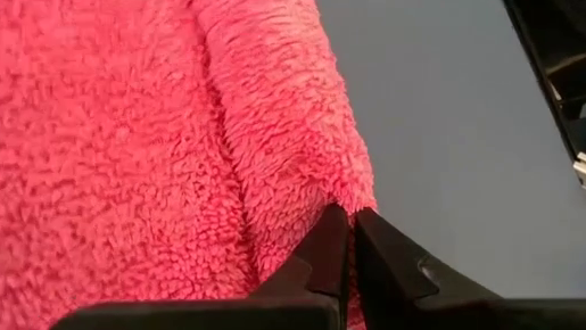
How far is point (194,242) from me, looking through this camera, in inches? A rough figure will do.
About 5 in.
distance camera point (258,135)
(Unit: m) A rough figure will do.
About 0.12 m.
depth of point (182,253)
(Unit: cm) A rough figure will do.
About 12 cm.
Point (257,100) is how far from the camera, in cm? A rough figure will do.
About 13 cm.
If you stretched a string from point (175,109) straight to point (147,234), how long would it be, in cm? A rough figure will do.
About 4 cm.
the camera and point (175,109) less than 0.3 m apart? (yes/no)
Yes.
